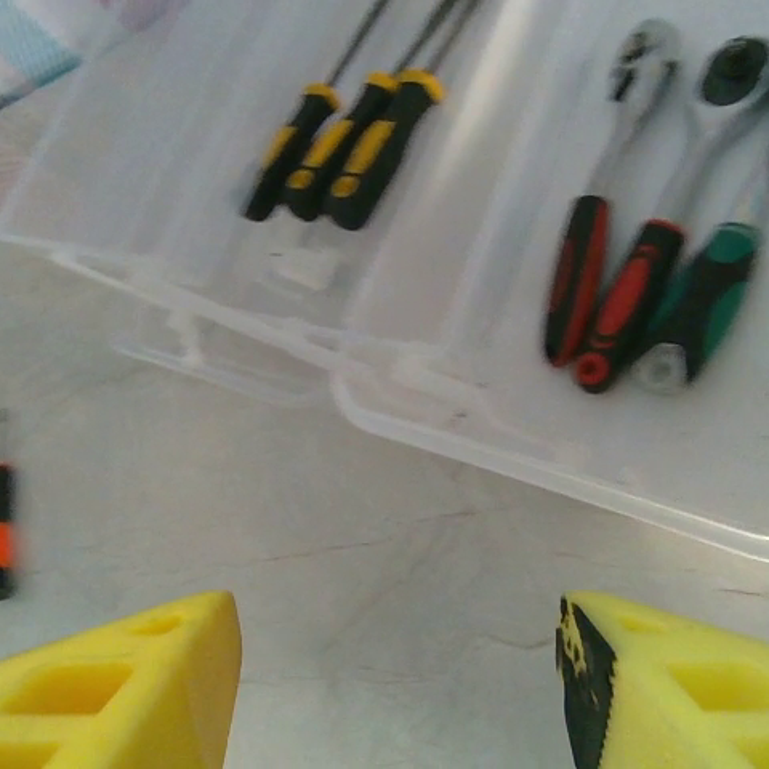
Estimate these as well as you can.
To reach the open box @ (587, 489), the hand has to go right.
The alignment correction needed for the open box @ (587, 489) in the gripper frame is 6.9 cm right and 5.9 cm down.
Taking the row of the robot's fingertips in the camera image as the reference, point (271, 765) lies below it.
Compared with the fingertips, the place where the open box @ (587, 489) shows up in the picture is higher.
